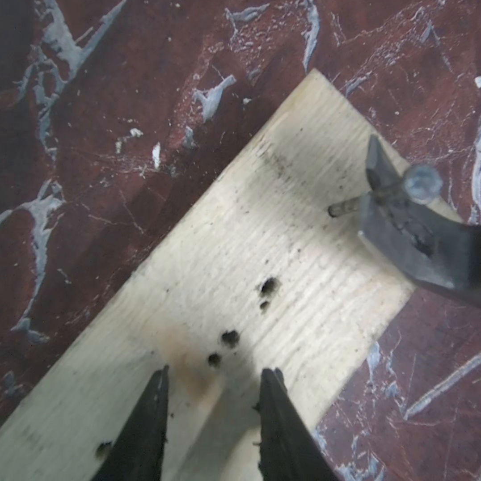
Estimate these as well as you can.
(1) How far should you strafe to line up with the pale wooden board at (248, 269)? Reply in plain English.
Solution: Around 1.2 cm right.
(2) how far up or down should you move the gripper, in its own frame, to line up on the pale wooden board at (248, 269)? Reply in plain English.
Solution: Roughly 2.5 cm up.
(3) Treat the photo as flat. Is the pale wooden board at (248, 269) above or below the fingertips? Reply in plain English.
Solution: In the photo, the pale wooden board at (248, 269) is above the fingertips.
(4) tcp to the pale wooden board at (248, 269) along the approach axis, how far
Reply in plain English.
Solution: Close to 2.1 cm.
